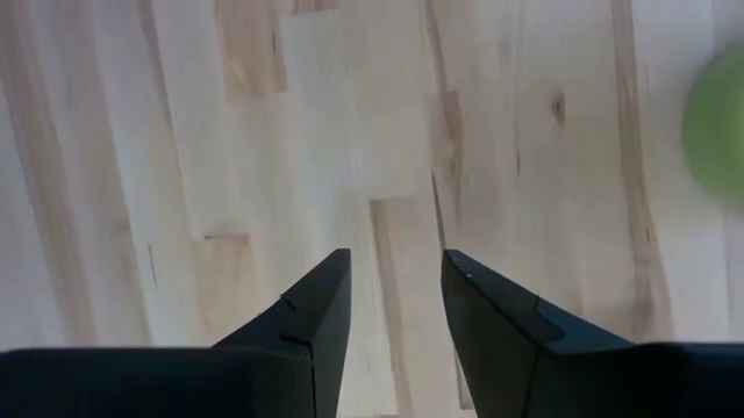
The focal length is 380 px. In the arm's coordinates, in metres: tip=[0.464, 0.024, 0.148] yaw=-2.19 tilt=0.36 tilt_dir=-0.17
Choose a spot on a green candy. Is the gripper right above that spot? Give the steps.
Green candy: pixel (714, 112)
Where the gripper would land: (420, 226)
Gap right in the picture ≈ 0.157 m
Gap up in the picture ≈ 0.066 m
Picture right, in the arm's axes = (cos(yaw), sin(yaw)) = (cos(-2.19), sin(-2.19)) = (-0.580, -0.814)
Picture up, in the arm's axes = (-sin(yaw), cos(yaw)) = (0.814, -0.580)
Move = gap right · picture right + gap up · picture up = 0.157 · (-0.580, -0.814) + 0.066 · (0.814, -0.580) = (-0.037, -0.166) m
Goal = tip + move = (0.464, 0.024) + (-0.037, -0.166) = (0.427, -0.142) m
Distance to move = √((-0.037)² + (-0.166)²) = 0.170 m
Lined up (within 0.02 m)? 0.170 ≥ 0.02, so no
